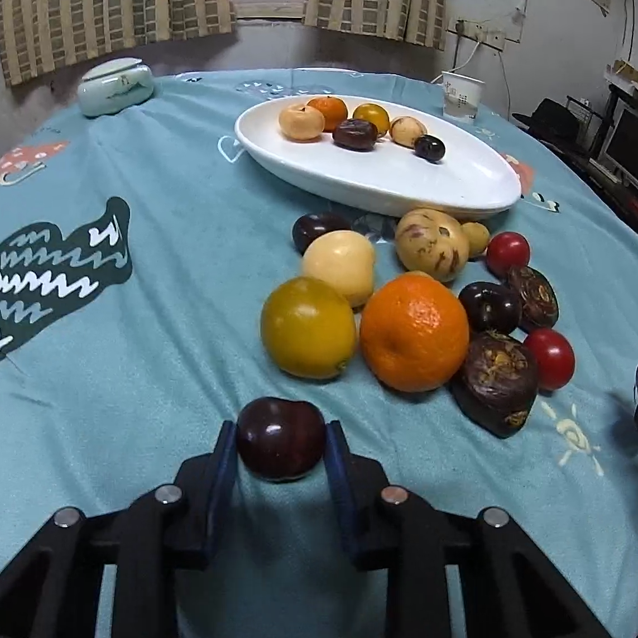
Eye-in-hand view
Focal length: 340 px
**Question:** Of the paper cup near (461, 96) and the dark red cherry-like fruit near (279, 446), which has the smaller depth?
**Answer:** The dark red cherry-like fruit

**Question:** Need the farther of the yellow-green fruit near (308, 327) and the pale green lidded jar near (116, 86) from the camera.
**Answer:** The pale green lidded jar

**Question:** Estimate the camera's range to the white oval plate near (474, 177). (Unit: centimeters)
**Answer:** 26.0 cm

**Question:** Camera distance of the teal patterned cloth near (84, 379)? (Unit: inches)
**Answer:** 5.5 in

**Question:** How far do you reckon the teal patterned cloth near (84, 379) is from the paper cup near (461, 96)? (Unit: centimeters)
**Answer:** 57.9 cm

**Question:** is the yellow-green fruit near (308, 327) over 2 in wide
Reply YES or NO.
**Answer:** NO

